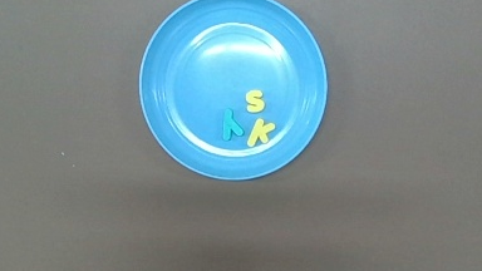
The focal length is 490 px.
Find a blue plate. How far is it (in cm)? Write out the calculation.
Pixel: (232, 74)
Endpoints: (139, 85), (326, 85)
Span in pixels = 326 − 139 = 187 px
Actual span ≈ 19.7 cm
Distance from the camera = focal length × actual span ÷ span in pixels = 490 × 19.7 ÷ 187 = 51.6 cm
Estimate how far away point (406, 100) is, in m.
0.532
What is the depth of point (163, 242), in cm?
55.8
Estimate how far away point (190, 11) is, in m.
0.508
